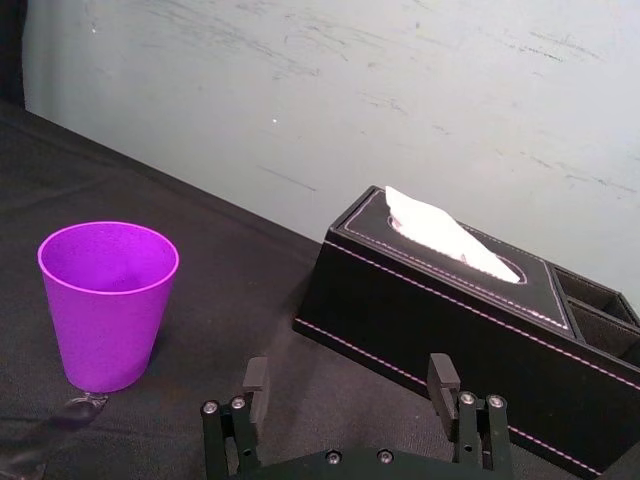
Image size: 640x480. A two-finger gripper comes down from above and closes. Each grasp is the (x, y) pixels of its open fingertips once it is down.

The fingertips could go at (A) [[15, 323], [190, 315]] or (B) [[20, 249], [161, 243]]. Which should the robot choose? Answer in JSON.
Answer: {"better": "A", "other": "misses"}

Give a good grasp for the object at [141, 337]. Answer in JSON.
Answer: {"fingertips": [[14, 299], [192, 298]]}

